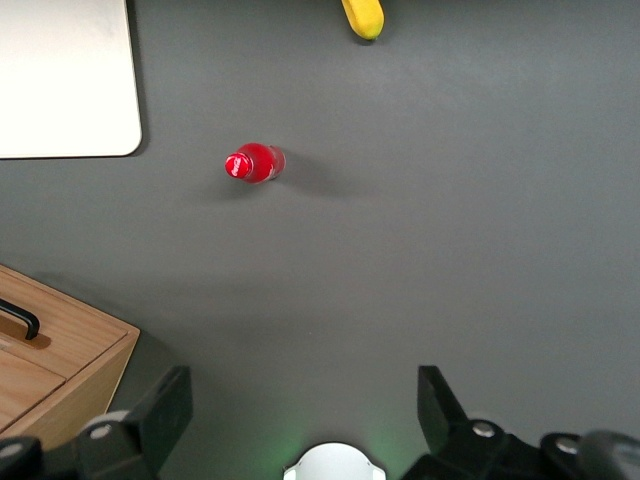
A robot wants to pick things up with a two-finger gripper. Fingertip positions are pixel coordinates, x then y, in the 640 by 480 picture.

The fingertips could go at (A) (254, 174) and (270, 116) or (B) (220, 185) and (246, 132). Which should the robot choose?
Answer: B

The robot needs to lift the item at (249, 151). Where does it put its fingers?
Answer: [[241, 196], [257, 138]]

